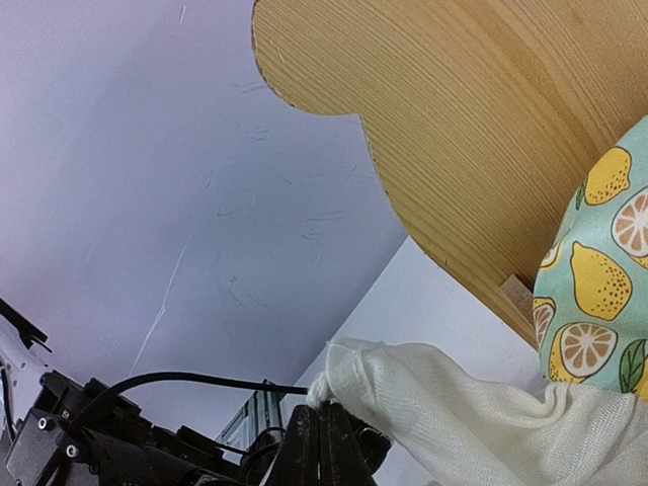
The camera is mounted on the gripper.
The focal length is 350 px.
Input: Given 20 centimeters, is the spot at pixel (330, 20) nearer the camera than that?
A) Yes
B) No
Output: A) Yes
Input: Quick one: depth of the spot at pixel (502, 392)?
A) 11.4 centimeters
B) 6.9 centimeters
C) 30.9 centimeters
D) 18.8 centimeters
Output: A) 11.4 centimeters
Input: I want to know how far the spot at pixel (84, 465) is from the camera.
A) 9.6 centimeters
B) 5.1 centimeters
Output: A) 9.6 centimeters
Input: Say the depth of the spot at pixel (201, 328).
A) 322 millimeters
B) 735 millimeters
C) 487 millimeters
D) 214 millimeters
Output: C) 487 millimeters
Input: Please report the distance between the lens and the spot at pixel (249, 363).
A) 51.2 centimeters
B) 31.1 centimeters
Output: A) 51.2 centimeters
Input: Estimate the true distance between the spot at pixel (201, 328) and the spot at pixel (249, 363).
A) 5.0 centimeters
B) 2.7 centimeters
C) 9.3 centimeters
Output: C) 9.3 centimeters
